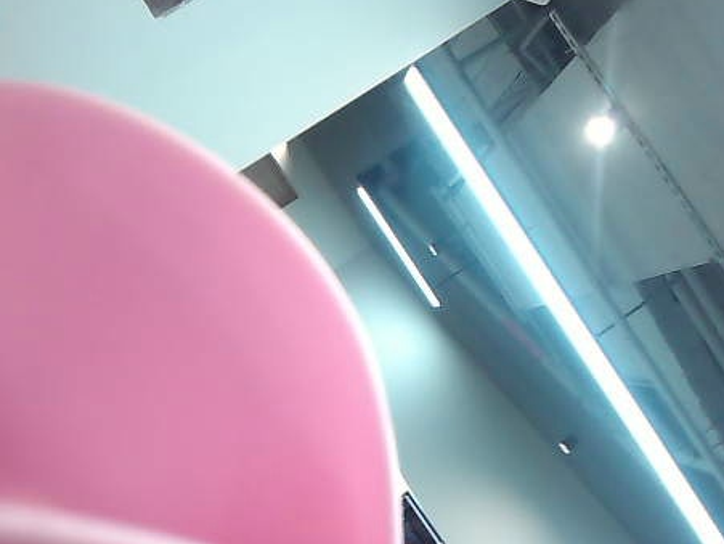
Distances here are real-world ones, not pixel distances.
direct distance point (222, 109)–point (0, 76)	0.61 m
nearer the camera, point (222, 109) or point (549, 491)	point (222, 109)
depth difference (point (495, 393) farther than point (501, 48))	0.91 m
measured distance point (549, 491) to point (501, 48)	2.34 m
range offset point (456, 360) behind point (0, 76)	2.35 m
depth at point (718, 212)	2.75 m
